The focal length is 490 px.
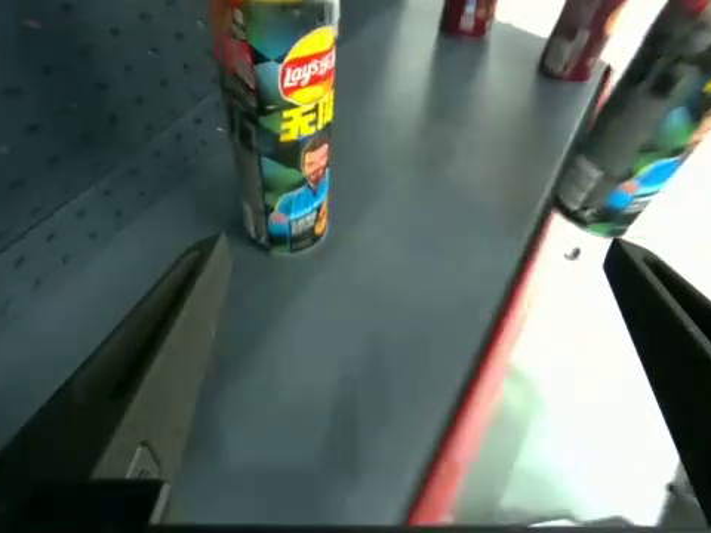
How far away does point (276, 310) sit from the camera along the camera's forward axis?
35.5 centimetres

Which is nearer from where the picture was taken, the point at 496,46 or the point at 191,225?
the point at 191,225

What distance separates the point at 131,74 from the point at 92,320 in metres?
0.17

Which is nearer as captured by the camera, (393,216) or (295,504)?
(295,504)

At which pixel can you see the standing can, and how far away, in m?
(282,133), 0.284 m

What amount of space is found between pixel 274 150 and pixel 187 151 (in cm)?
15.2

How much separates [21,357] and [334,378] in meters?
0.20

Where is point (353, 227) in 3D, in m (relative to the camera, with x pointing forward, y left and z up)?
(0.405, 0.002, 0.032)

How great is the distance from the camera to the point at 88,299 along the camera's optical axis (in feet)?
1.16

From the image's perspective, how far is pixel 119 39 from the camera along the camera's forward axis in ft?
1.02

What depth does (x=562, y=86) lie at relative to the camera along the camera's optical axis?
545 mm

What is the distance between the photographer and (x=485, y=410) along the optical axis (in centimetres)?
33.4

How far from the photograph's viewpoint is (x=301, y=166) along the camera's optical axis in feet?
1.02

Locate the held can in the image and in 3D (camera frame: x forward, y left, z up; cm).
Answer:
[636,148], at (30.2, -17.9, 7.5)

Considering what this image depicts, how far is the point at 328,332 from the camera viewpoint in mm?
346

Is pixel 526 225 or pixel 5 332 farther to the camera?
pixel 526 225

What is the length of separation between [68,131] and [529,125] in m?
0.41

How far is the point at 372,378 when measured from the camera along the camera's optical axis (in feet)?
1.08

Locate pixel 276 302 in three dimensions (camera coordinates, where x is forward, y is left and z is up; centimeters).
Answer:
(36.0, 5.8, -2.7)
